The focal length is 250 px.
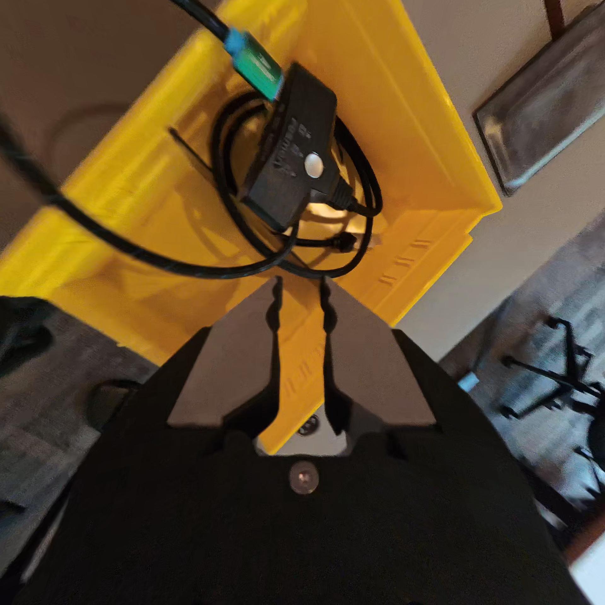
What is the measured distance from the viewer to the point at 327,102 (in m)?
0.168

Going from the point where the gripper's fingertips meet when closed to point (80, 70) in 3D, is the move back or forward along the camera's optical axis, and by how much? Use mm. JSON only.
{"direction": "forward", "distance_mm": 41}

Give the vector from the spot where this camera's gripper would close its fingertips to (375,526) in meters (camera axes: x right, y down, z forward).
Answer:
(0.013, 0.052, -0.109)

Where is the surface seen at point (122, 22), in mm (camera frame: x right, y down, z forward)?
(-137, -213, 193)

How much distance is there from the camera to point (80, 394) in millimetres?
961

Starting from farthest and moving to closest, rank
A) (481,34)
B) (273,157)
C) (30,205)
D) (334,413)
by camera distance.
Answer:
(481,34)
(30,205)
(273,157)
(334,413)

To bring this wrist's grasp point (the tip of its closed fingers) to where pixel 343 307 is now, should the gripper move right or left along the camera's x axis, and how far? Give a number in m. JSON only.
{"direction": "right", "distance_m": 0.018}

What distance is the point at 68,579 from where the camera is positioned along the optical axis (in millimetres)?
39

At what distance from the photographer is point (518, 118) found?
0.295m

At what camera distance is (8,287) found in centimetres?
14.6

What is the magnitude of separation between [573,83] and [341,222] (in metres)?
0.318

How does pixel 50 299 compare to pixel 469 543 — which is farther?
pixel 50 299

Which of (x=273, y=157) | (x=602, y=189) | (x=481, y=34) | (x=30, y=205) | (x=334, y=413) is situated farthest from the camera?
(x=602, y=189)

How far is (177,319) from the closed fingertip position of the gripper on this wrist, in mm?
169

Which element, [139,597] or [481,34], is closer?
[139,597]

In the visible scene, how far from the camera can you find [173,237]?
23.9 centimetres

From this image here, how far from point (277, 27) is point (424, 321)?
330 mm

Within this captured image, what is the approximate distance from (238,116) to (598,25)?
16.22 inches

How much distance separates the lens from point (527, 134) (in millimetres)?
304

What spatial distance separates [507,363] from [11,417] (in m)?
2.359

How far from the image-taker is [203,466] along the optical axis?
51 mm

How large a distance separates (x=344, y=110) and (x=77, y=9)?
0.691 feet

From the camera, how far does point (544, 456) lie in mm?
1917

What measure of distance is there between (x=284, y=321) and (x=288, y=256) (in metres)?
0.073

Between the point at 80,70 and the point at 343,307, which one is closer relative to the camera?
the point at 343,307

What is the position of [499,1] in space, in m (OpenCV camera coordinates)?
(0.204, -0.312, 0.263)

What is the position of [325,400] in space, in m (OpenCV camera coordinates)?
(0.007, 0.030, 0.078)
